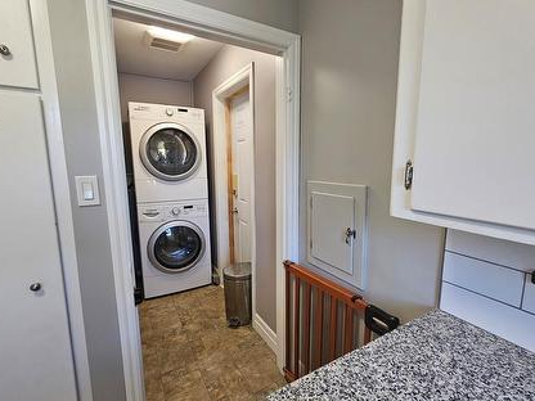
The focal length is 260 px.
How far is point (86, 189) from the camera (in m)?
1.032
